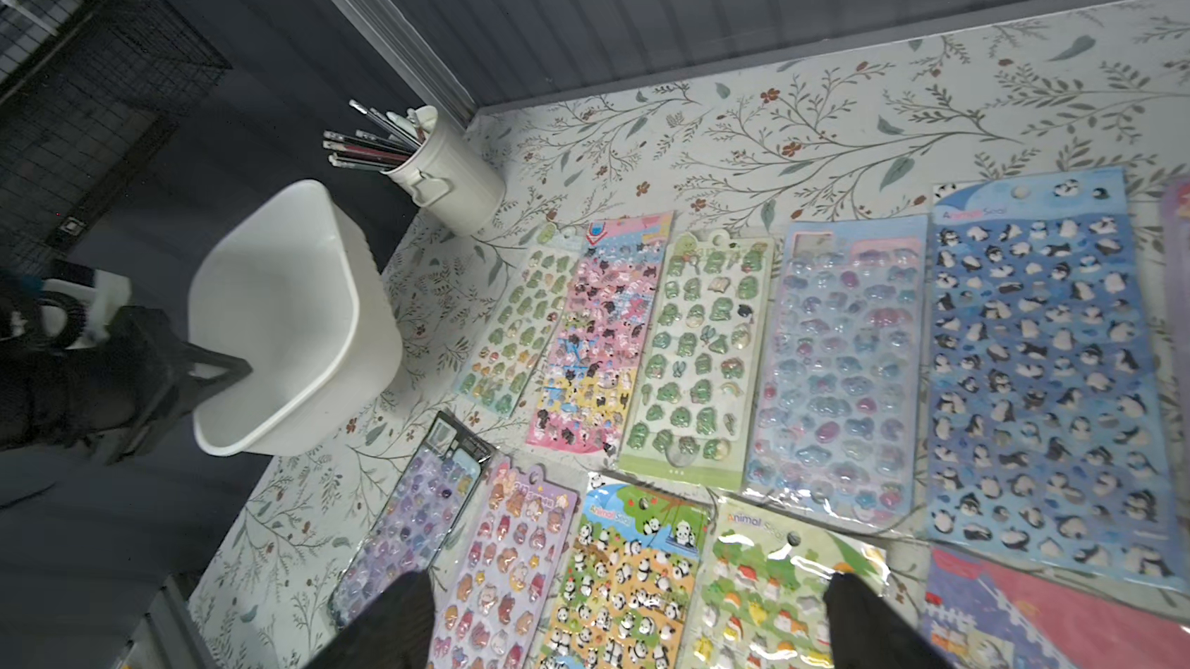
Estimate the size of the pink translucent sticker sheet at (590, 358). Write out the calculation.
Physical size ≈ 21.8 cm
Edges: (569, 451), (623, 219)
Size in the image = √((623 - 569)² + (451 - 219)²) = 238 px
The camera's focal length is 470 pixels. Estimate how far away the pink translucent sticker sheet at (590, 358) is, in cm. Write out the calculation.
Depth = focal length × physical size / size in the image = 470 × 21.8 / 238 = 43.1 cm
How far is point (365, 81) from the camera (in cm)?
69.0
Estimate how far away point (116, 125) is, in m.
0.452
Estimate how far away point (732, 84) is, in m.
0.494
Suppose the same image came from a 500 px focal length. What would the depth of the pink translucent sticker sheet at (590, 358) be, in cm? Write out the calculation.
Depth = focal length × physical size / size in the image = 500 × 21.8 / 238 = 45.8 cm
